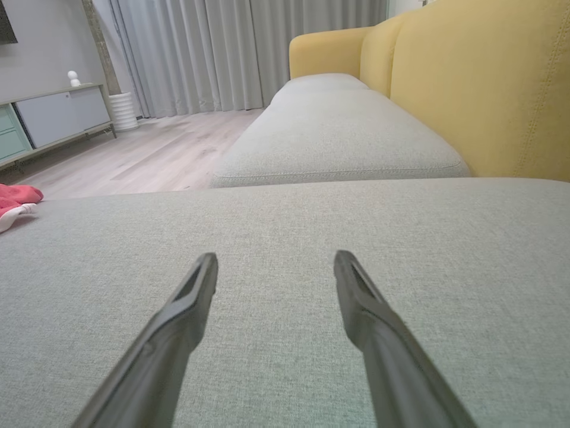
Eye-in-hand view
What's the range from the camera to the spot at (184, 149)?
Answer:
Approximately 225 cm
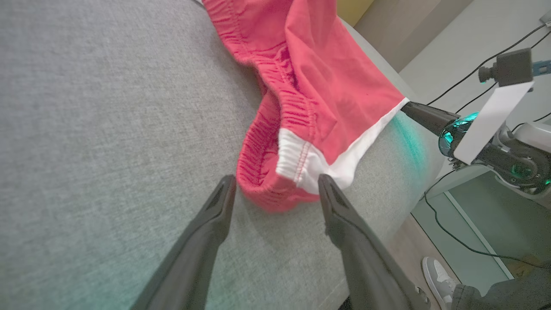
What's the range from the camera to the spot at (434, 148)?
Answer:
Approximately 37 cm
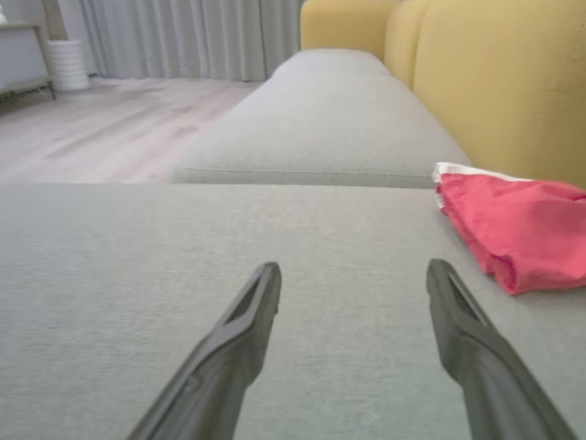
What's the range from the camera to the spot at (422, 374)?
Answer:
Approximately 20 cm
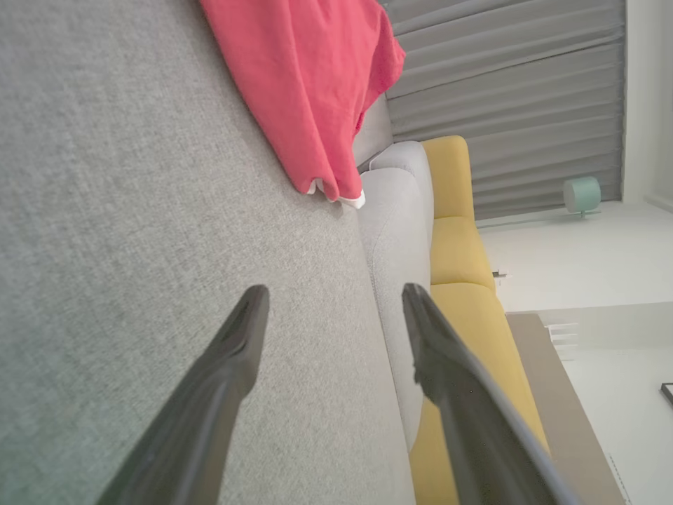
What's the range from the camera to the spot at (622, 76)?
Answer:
Approximately 296 cm
